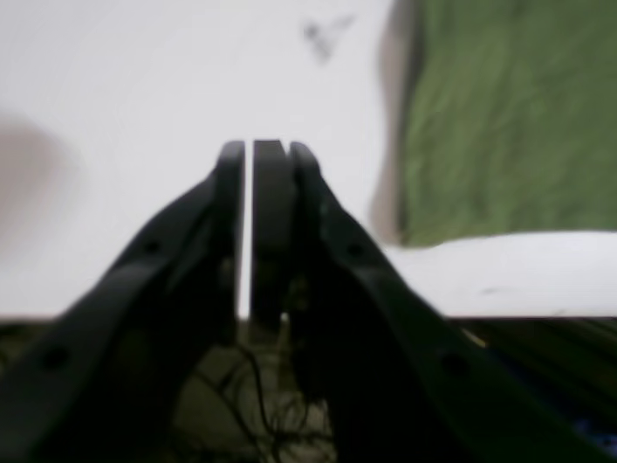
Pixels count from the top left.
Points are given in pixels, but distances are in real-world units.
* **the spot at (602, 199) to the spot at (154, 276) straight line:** 19.6 cm.
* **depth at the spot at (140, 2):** 14.8 cm.
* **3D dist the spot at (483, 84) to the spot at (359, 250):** 12.6 cm.
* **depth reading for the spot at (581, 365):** 35.2 cm.
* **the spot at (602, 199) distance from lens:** 20.7 cm.
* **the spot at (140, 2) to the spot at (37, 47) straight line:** 3.7 cm.
